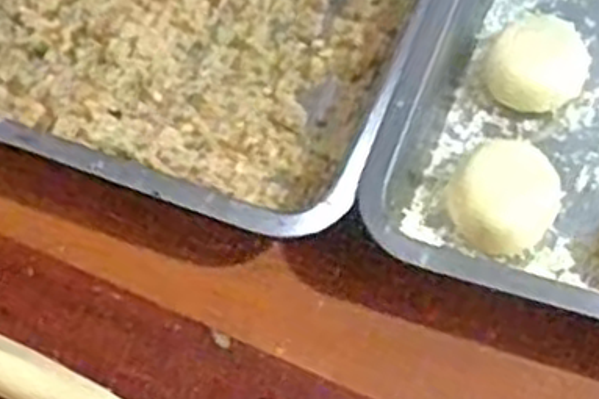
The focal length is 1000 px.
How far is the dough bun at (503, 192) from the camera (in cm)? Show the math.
Opposite edges: (504, 138), (504, 261)
Actual span ~ 6.0 cm
Apparent span = 261 - 138 = 123 px
Depth = focal length * actual span / apparent span = 1000 * 6.0 / 123 = 48.8 cm
